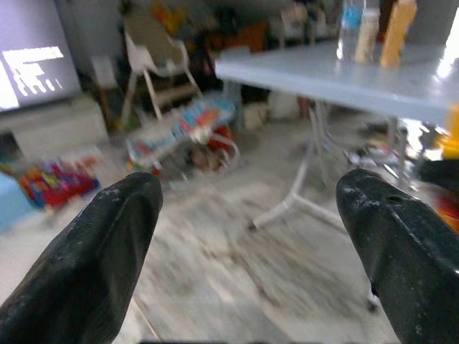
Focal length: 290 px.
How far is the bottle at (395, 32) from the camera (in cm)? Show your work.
True size ~ 5.1 cm
Edge pixels: (387, 30), (405, 35)
Apparent size = sqrt((405 - 387)**2 + (35 - 30)**2) = 19 px
Depth = focal length * true size / apparent size = 290 * 5.1 / 19 = 77.8 cm
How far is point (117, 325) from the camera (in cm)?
7.2
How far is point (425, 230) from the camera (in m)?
0.063
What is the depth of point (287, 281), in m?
1.066
